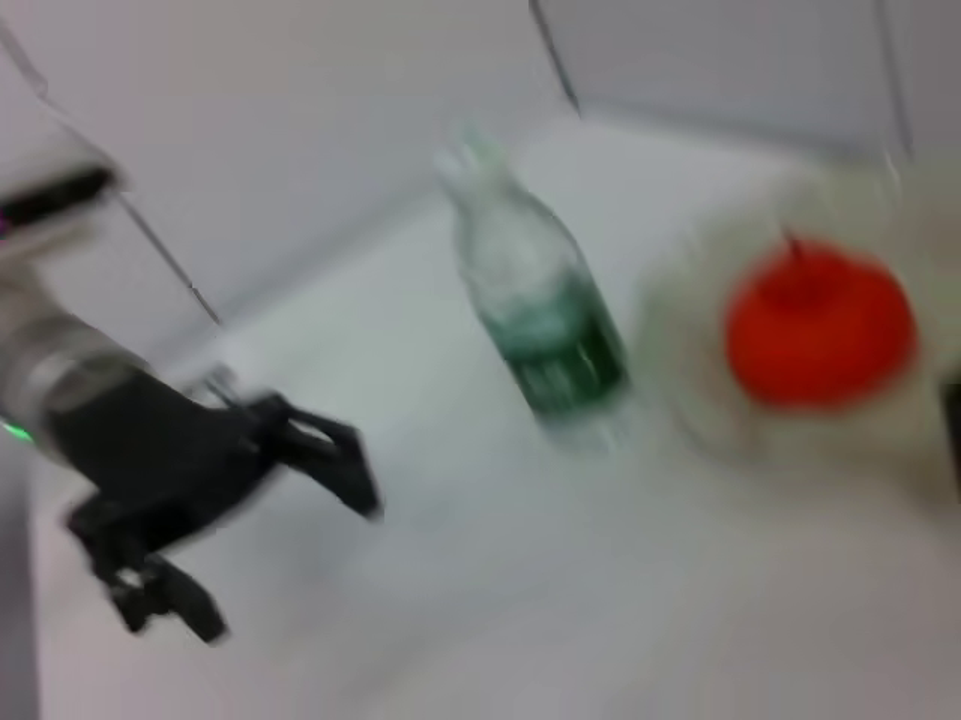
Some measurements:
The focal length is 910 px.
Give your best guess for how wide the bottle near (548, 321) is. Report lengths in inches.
2.3 in
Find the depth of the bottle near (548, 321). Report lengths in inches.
17.2 in
